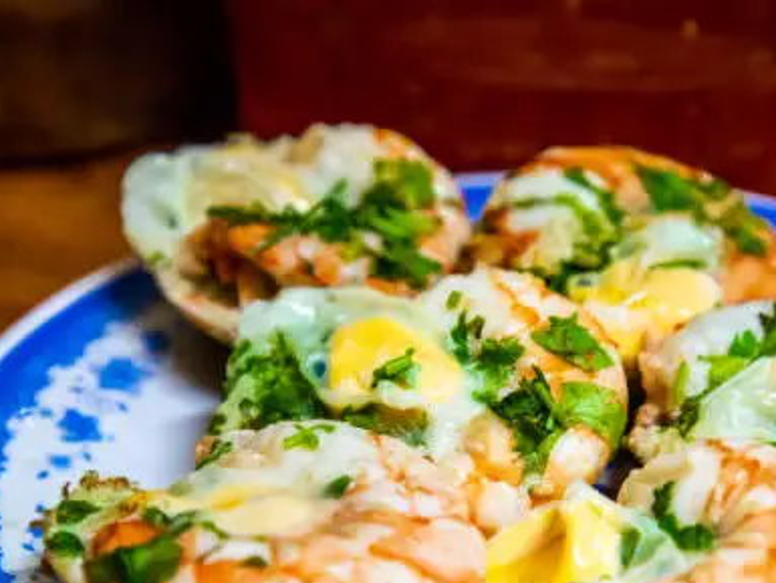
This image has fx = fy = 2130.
[request] Tell me the actual length of the quail egg yolk located at [256, 509]. Use cm. Tell me briefly.
[reply] About 2.5 cm.
[request] Camera-to-quail egg yolk located at [256, 509] range? Use cm. Tell me briefly.
[reply] The depth is 35.1 cm.
